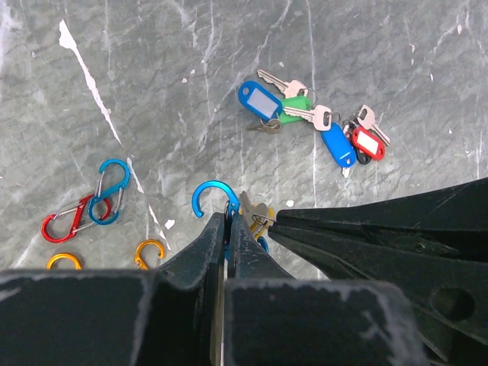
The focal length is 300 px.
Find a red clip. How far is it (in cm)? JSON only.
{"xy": [80, 207], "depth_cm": 22.5}
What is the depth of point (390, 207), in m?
0.10
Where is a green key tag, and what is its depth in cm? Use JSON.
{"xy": [300, 102], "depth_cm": 28.2}
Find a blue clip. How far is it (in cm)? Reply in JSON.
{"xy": [120, 186], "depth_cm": 23.4}
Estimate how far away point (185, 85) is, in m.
0.25
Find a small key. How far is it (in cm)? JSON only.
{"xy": [290, 89], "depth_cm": 28.1}
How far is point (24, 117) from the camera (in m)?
0.22
